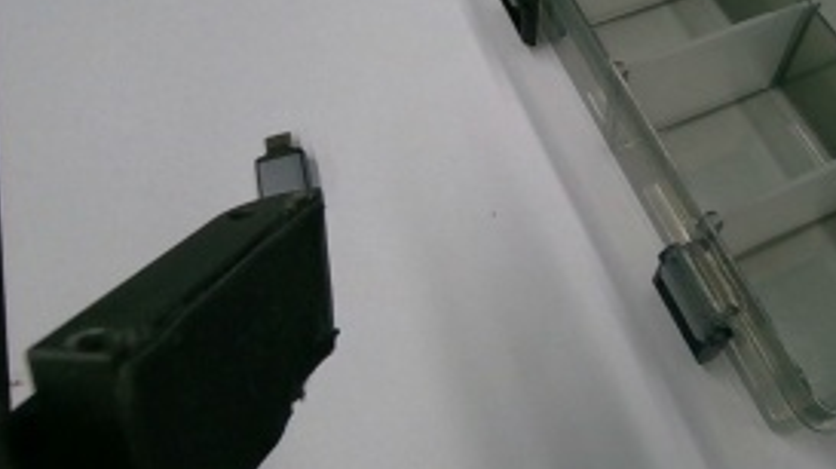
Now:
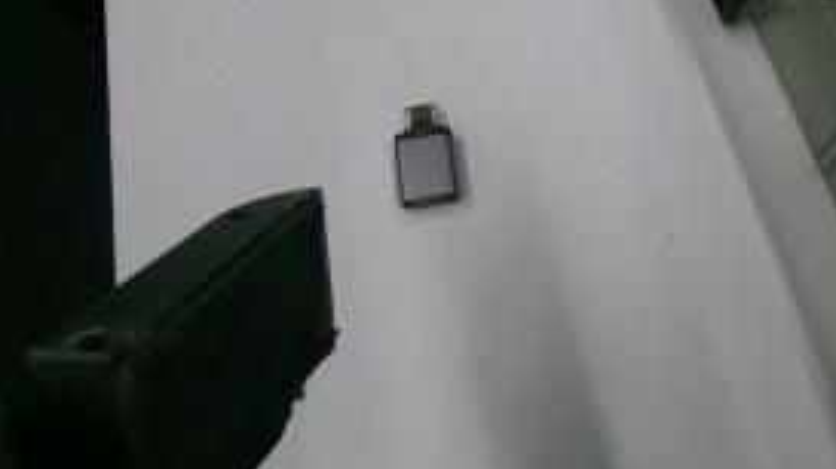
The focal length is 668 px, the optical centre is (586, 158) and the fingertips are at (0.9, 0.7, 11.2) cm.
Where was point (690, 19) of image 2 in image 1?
[501, 47]
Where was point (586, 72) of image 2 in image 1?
[417, 95]
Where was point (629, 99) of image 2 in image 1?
[453, 112]
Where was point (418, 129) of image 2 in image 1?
[275, 152]
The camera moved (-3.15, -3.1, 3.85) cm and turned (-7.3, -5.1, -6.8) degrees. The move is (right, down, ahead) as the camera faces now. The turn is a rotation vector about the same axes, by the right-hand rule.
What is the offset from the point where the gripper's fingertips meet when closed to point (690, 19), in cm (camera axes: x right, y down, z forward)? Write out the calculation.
In image 1: (501, 47)
Lens distortion: small
With the camera's turn undone = (501, 47) rotated by (7.3, 5.1, 6.8) degrees = (578, -48)
Disparity in x = 578 - 690 = -112 px
Pixels from centre = 578 - 586 = -8 px
Depth = (focal length * move right - pixels from centre * move ahead) / disparity = (668 * (-3.15) - (-8) * 3.85) / (-112) = (-2104.2 - (-30.8)) / (-112) = -2073.4 / (-112) = 18.5 cm
Right of the camera = (x - centre x) * depth / focal length = (690 - 586) * 18.5 / 668 = 2.9 cm
Down from the camera = (y - centre y) * depth / focal length = (19 - 158) * 18.5 / 668 = -3.8 cm
From the fingertips = (right, down, depth) - fingertips = (2.9, -3.8, 18.5) - (0.9, 0.7, 11.2) = (2.0, -4.5, 7.3) cm
Between the fingers? no
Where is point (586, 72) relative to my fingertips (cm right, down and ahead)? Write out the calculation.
In image 1: (417, 95)
Lens distortion: small
With the camera's turn undone = (417, 95) rotated by (7.3, 5.1, 6.8) degrees = (490, -7)
Disparity in x = 490 - 586 = -96 px
Pixels from centre = 490 - 586 = -96 px
Depth = (focal length * move right - pixels from centre * move ahead) / disparity = (668 * (-3.15) - (-96) * 3.85) / (-96) = (-2104.2 - (-369.6)) / (-96) = -1734.6 / (-96) = 18.1 cm
Right of the camera = (x - centre x) * depth / focal length = (586 - 586) * 18.1 / 668 = 0.0 cm
Down from the camera = (y - centre y) * depth / focal length = (72 - 158) * 18.1 / 668 = -2.3 cm
From the fingertips = (right, down, depth) - fingertips = (0.0, -2.3, 18.1) - (0.9, 0.7, 11.2) = (-0.9, -3.0, 6.9) cm
Between the fingers? no
